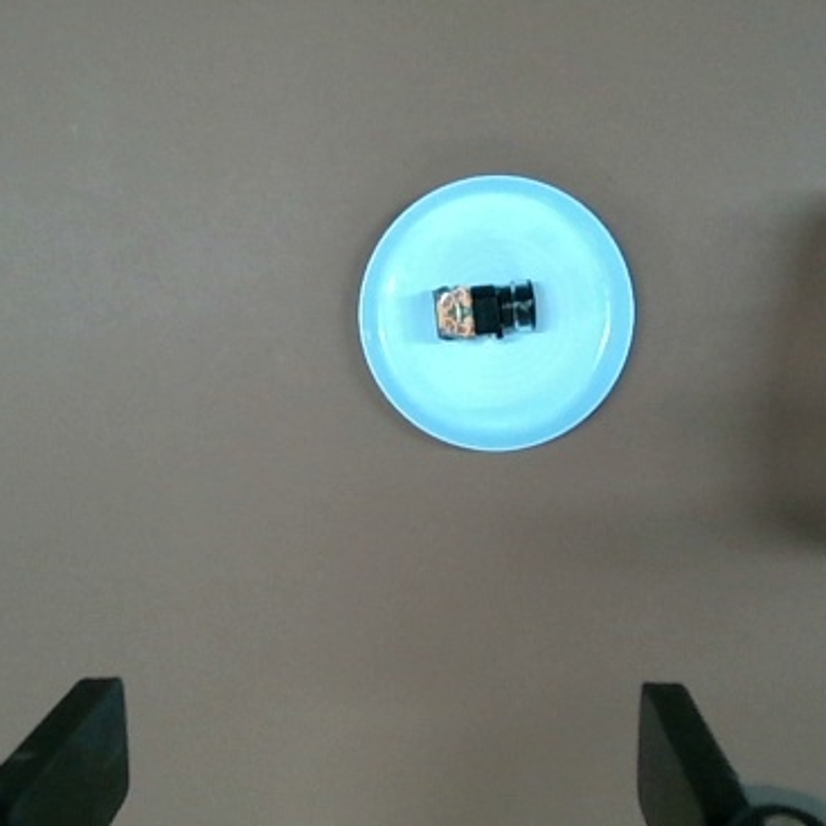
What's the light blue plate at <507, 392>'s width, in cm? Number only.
18.5
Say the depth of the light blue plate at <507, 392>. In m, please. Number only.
0.610
